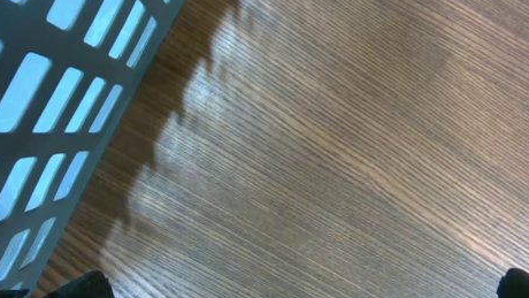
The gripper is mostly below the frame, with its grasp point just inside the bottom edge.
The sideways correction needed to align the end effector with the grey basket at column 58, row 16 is 8.8 centimeters to the left.
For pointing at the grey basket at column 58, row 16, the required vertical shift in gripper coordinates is up.
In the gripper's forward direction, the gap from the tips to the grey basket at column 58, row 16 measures 6.9 centimeters.
